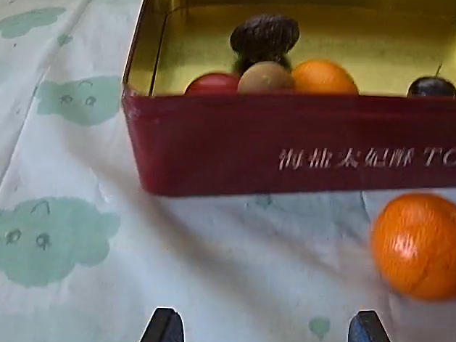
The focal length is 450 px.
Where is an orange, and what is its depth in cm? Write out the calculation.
Position in the image: (424, 241)
Edges: (426, 193), (426, 300)
Span in the image = 300 - 193 = 107 px
Actual span ≈ 3.6 cm
Distance = focal length · actual span / span in the image = 450 · 3.6 / 107 = 15.1 cm
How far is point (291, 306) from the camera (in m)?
0.156
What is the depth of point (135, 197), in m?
0.184
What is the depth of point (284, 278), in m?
0.163
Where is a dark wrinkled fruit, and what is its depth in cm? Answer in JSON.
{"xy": [428, 84], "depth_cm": 21.3}
